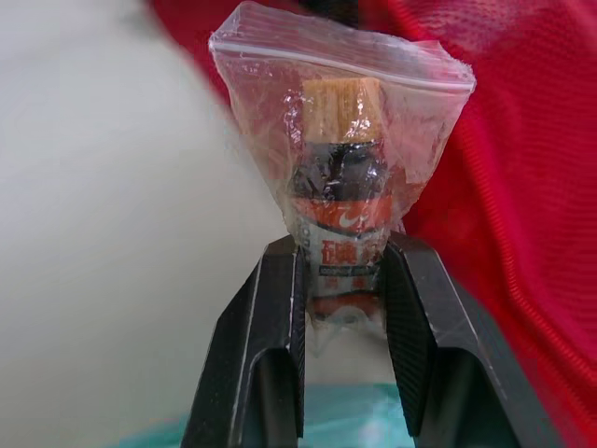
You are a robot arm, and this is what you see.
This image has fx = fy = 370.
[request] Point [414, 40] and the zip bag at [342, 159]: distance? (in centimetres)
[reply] 8.3 cm.
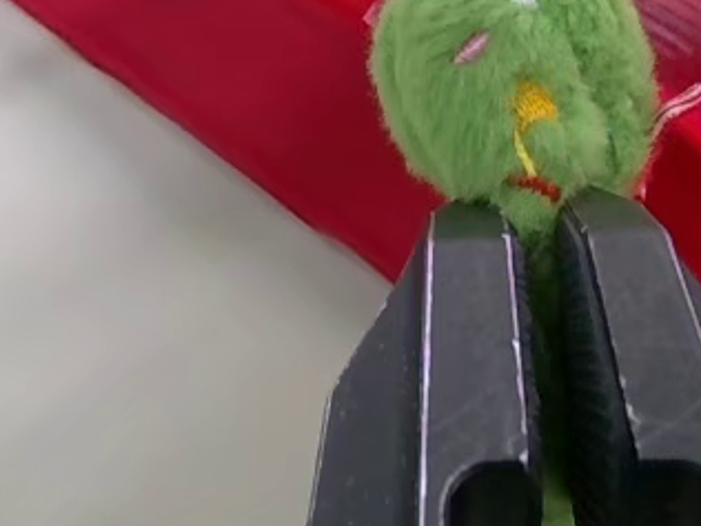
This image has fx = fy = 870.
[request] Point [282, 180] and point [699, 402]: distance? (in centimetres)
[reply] 11.3 cm.
